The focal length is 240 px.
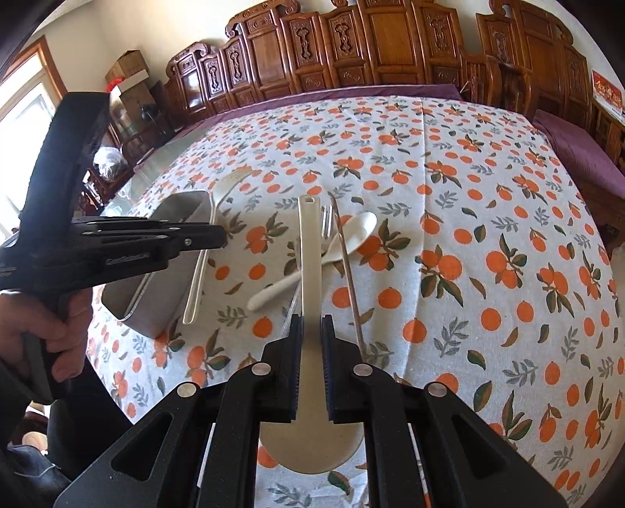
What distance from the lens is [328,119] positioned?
1.531 feet

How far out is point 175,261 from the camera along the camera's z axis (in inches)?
9.97

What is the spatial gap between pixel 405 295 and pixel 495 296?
89 mm

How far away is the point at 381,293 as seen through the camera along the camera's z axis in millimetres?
207

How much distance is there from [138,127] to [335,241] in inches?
81.08

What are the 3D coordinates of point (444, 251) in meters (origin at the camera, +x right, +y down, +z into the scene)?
(0.132, -0.012, 0.212)

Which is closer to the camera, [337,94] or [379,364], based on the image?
[379,364]

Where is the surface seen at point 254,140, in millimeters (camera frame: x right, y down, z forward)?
(-134, -292, 504)

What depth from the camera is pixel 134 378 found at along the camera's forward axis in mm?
216

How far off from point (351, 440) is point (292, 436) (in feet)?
0.10

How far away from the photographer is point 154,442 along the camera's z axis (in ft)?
0.14

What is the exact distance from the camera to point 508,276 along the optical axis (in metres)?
0.17

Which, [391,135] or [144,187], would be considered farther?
[144,187]

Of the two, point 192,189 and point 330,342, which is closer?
point 330,342

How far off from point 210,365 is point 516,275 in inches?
12.39

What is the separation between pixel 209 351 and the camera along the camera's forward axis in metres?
0.22

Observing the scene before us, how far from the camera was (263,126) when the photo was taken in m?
0.55

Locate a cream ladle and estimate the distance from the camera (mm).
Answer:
[311, 250], 129 mm
